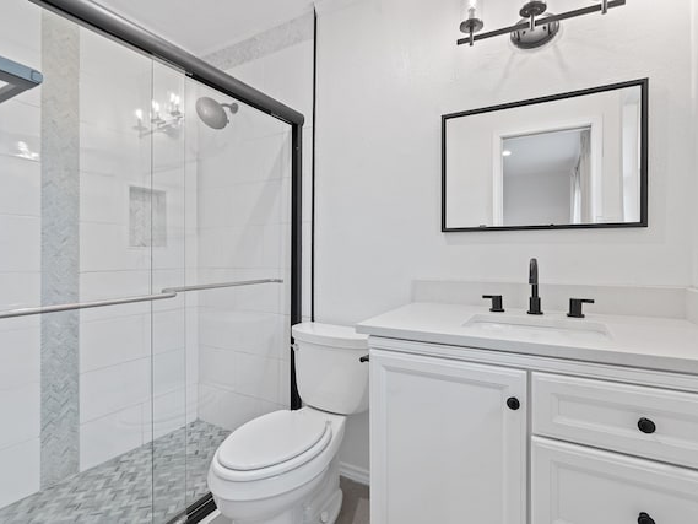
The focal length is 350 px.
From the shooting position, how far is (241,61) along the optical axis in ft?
7.11

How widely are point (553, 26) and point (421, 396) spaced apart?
1446 millimetres

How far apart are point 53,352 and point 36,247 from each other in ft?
1.52

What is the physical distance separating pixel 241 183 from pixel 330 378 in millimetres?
1185

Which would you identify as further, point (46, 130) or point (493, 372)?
point (46, 130)

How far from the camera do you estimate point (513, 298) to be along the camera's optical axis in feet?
4.43

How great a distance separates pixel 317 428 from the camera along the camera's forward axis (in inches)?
54.6

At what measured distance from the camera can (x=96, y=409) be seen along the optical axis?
5.49 ft

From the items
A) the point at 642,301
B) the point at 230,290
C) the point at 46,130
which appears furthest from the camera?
the point at 230,290

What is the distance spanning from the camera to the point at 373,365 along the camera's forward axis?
1.10 meters

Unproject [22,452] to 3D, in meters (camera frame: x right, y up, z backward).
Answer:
(-1.31, -0.77, -1.45)

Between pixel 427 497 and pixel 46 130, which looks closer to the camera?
pixel 427 497

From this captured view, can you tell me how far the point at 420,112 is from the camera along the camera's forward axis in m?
1.58

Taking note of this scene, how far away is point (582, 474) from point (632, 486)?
0.10m

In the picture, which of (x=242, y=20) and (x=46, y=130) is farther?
(x=242, y=20)

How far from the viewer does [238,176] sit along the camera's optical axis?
1974mm

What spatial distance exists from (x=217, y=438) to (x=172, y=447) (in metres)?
0.23

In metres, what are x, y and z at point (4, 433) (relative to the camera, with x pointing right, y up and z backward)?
(-1.35, -0.67, -1.41)

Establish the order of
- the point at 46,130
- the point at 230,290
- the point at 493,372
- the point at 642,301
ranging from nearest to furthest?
1. the point at 493,372
2. the point at 642,301
3. the point at 46,130
4. the point at 230,290

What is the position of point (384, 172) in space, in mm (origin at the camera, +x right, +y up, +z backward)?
(174, 431, -1659)

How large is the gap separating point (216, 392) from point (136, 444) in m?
0.42

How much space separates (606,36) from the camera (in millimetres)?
1226

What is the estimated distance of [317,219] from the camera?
6.12ft
